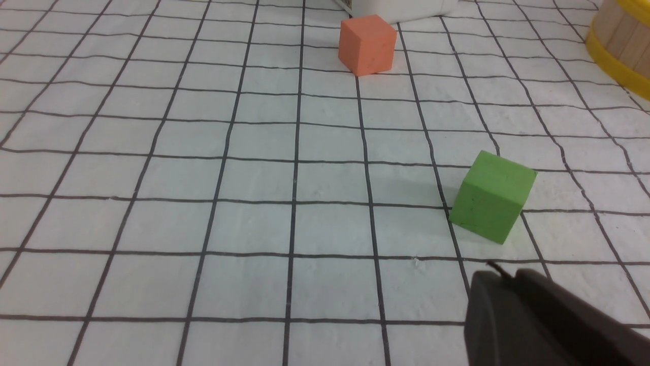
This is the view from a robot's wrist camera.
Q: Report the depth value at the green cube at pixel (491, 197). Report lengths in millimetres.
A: 252
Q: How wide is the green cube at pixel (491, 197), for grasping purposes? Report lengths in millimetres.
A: 34
